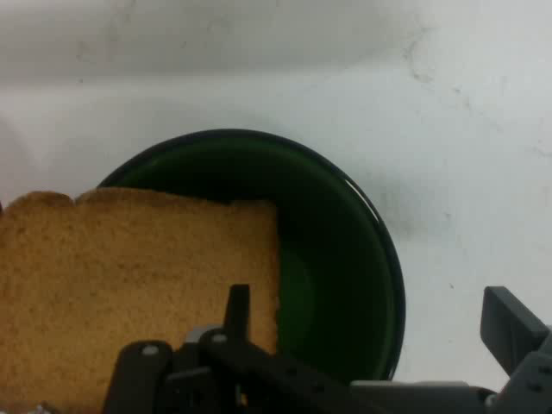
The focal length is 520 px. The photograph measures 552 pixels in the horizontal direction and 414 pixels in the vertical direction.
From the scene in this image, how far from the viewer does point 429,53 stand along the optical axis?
0.957 feet

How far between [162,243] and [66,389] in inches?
2.70

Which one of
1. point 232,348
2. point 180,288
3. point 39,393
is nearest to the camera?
point 232,348

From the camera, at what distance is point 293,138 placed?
29.2 centimetres

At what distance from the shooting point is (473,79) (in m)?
0.288

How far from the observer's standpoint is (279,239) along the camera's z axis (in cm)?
27.6

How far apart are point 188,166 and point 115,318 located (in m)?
0.075

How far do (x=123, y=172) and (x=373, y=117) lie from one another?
137 millimetres

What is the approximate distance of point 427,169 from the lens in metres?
0.284

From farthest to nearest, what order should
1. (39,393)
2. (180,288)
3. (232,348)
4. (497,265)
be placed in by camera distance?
(497,265)
(180,288)
(39,393)
(232,348)

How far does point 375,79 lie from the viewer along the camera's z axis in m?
0.292

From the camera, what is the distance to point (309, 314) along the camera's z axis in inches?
10.76

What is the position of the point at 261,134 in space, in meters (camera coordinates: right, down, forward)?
(-0.007, -0.033, 0.235)

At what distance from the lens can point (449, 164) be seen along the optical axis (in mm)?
284

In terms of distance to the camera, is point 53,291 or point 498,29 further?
point 498,29

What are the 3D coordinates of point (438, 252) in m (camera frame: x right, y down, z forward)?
(0.086, 0.024, 0.279)

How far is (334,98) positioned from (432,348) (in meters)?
0.145

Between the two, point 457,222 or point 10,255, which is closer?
point 10,255

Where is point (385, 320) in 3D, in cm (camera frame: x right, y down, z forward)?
(4.7, 4.9, 22.5)

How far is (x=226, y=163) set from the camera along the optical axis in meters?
0.243

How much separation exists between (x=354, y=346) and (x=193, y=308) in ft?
0.247

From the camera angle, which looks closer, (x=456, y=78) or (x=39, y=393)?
(x=39, y=393)

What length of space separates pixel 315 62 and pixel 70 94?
0.142 metres
